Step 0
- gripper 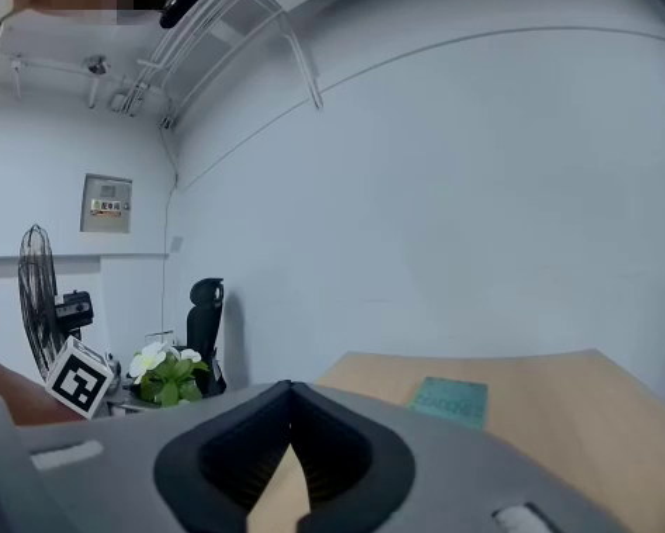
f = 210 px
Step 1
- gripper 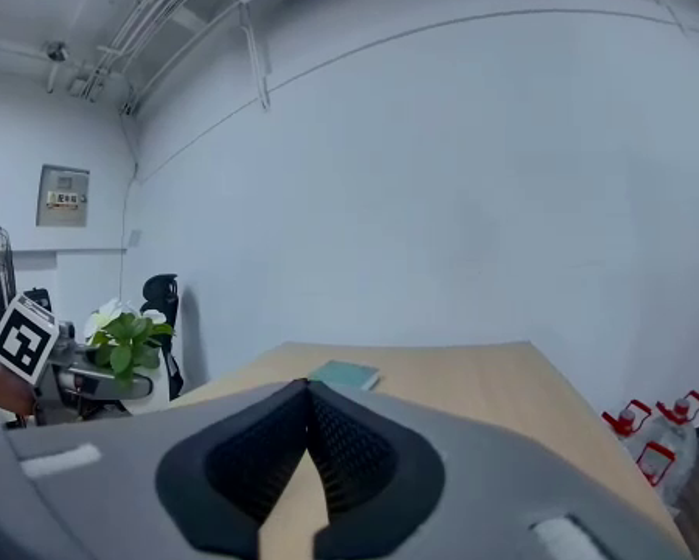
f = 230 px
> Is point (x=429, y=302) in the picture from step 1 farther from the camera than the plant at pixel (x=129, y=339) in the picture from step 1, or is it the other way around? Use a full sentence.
As for point (x=429, y=302) in the picture from step 1 and the plant at pixel (x=129, y=339) in the picture from step 1, the farther away is point (x=429, y=302) in the picture from step 1.
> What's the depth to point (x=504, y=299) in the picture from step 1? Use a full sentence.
The range from the camera to point (x=504, y=299) in the picture from step 1 is 778 millimetres.
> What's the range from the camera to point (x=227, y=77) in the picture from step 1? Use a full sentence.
The distance from the camera to point (x=227, y=77) in the picture from step 1 is 1104 millimetres.
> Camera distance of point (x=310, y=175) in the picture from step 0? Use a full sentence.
Relative to the camera, point (x=310, y=175) in the picture from step 0 sits at a depth of 1041 millimetres.
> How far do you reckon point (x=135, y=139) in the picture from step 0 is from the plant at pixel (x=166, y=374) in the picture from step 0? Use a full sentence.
Measured point to point, point (x=135, y=139) in the picture from step 0 and the plant at pixel (x=166, y=374) in the picture from step 0 are 2488 millimetres apart.
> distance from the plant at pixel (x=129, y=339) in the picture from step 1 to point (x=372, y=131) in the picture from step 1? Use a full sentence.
distance from the plant at pixel (x=129, y=339) in the picture from step 1 to point (x=372, y=131) in the picture from step 1 is roughly 1027 millimetres
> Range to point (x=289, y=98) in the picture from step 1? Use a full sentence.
The distance from the camera to point (x=289, y=98) in the picture from step 1 is 986 millimetres.
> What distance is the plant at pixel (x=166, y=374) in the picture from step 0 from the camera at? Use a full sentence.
Looking through the camera, the plant at pixel (x=166, y=374) in the picture from step 0 is about 204 millimetres away.
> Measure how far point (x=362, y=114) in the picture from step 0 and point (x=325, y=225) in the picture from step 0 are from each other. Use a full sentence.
Point (x=362, y=114) in the picture from step 0 and point (x=325, y=225) in the picture from step 0 are 561 millimetres apart.
